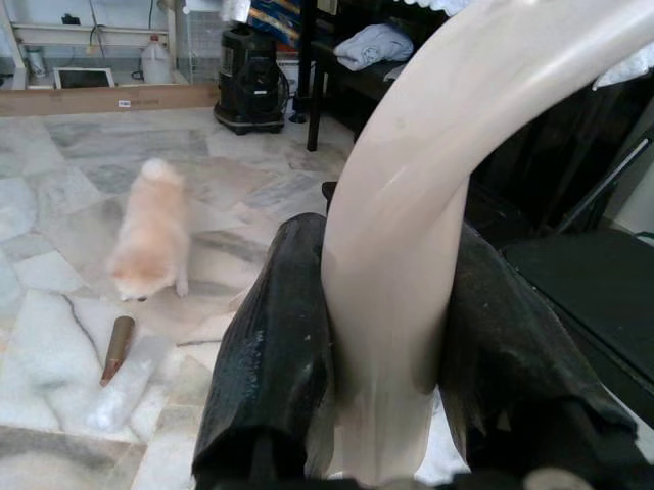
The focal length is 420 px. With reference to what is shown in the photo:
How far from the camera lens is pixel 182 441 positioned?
735 mm

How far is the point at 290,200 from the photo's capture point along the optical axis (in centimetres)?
142.3

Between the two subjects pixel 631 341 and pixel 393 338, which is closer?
pixel 393 338

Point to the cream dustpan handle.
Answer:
[428,203]

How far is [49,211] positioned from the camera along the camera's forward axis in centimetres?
118.1

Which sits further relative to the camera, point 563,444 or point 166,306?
point 166,306

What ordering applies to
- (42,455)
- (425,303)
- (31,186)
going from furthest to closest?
(31,186) > (42,455) > (425,303)

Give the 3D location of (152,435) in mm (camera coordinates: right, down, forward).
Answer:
(-323, 362, 736)

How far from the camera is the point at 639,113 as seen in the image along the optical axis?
988 mm

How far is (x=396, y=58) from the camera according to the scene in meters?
1.310

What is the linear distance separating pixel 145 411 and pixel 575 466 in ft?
2.797

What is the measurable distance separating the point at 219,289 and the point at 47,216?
0.577 metres

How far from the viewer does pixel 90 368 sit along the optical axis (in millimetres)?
818

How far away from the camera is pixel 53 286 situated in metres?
0.964

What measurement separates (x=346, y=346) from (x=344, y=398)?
1.3 centimetres

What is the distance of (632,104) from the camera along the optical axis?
0.960 metres

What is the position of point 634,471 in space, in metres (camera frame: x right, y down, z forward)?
(0.067, 0.051, 0.089)

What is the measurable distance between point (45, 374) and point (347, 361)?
95.5 centimetres
